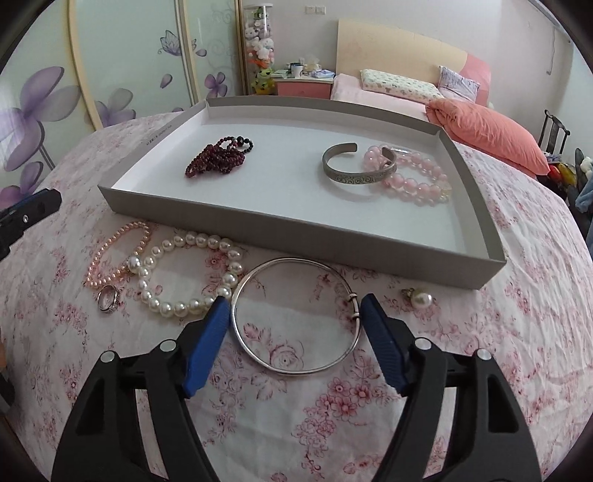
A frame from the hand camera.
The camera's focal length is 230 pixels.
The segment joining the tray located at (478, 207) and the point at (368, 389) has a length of 15.3 cm.
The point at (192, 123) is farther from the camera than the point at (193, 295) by 13.2 cm.
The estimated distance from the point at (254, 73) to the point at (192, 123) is 193.0 cm.
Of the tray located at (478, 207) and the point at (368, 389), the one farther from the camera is the tray located at (478, 207).
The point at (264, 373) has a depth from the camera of 9.9 cm.
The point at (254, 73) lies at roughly 162.4 cm from the camera.
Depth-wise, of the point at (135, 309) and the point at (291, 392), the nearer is the point at (291, 392).
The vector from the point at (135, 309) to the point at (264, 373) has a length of 9.2 cm.
